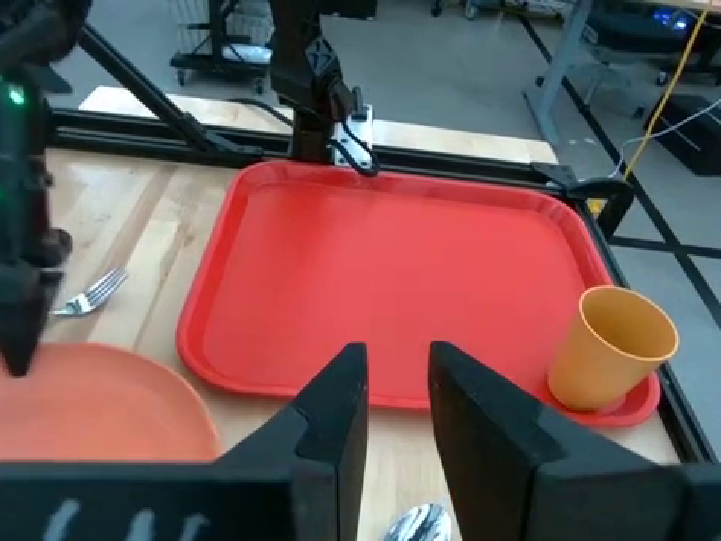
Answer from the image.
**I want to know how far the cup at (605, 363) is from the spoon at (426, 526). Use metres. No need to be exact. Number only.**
0.18

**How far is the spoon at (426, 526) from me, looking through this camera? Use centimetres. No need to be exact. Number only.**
34

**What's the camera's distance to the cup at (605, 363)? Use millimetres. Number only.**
380

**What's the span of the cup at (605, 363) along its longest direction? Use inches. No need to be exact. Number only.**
4

